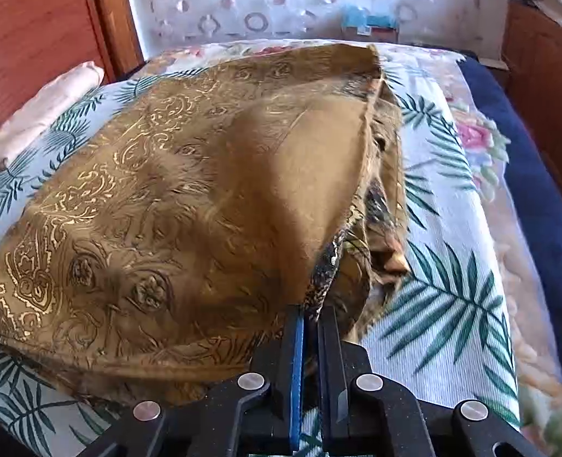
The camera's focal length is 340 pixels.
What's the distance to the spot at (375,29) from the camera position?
The spot at (375,29) sits about 150.6 centimeters away.
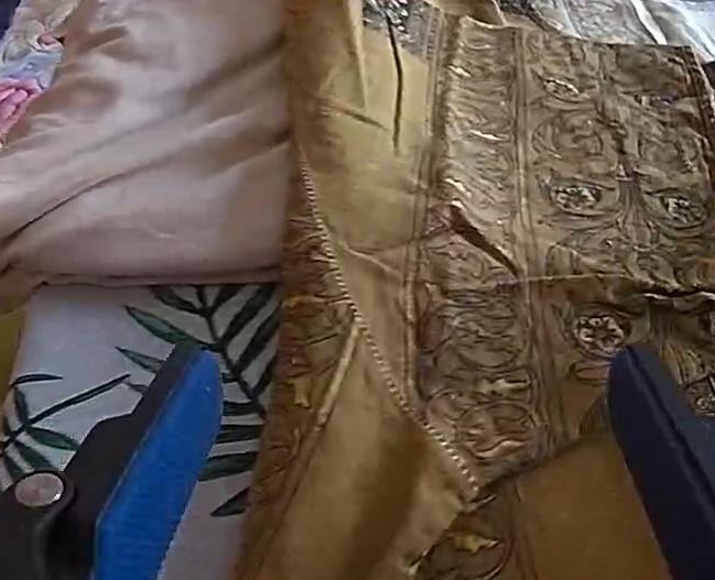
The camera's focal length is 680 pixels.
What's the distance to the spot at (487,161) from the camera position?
The spot at (487,161) sits about 24.0 centimeters away.
